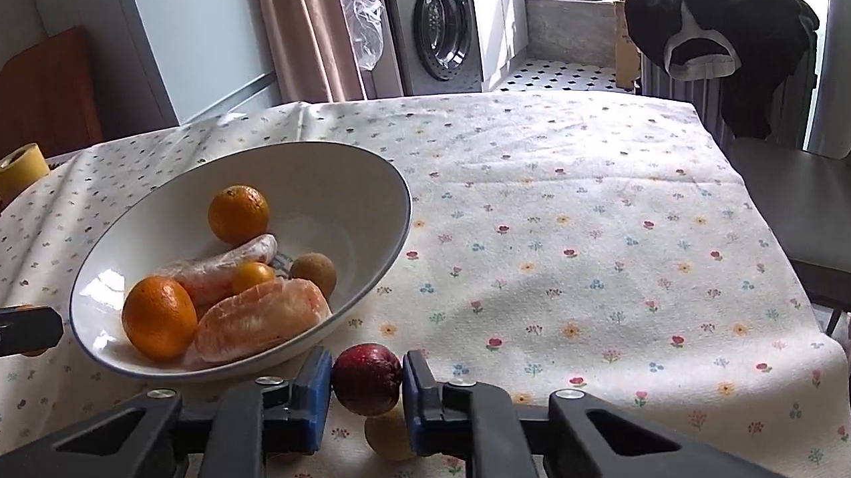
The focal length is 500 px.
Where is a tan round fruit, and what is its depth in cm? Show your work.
Position in the image: (316, 268)
Opposite edges: (295, 259), (336, 282)
Size in the image = sqrt((336 - 295)^2 + (282 - 259)^2) = 47 px
Physical size: about 2.4 cm
Distance from the camera = focal length * physical size / size in the image = 500 * 2.4 / 47 = 25.5 cm
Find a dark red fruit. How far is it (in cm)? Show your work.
Position in the image: (365, 376)
Opposite edges: (366, 343), (366, 416)
Size in the image = 416 - 343 = 73 px
Physical size: about 2.0 cm
Distance from the camera = focal length * physical size / size in the image = 500 * 2.0 / 73 = 13.7 cm
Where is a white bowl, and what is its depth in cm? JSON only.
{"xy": [339, 201], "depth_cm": 30.7}
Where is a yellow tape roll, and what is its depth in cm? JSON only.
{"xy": [13, 174], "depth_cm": 48.7}
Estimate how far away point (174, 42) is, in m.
0.952
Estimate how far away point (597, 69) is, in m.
2.268
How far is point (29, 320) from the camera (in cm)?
14.8
